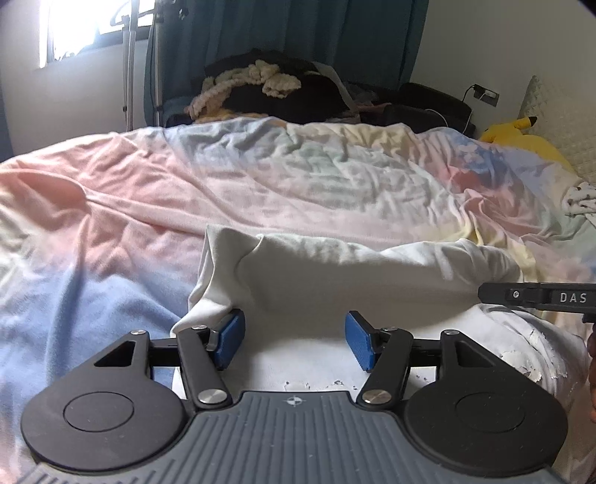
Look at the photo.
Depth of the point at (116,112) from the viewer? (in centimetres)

The point at (116,112) sits about 112.5 cm away.

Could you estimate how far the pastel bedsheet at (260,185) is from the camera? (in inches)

It's 13.9 in away.

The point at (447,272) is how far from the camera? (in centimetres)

The point at (447,272) sits about 20.1 cm away.

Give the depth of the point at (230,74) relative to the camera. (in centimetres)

Roughly 113.4 cm.

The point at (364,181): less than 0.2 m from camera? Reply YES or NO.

NO.

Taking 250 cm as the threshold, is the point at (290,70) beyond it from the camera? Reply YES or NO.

NO.

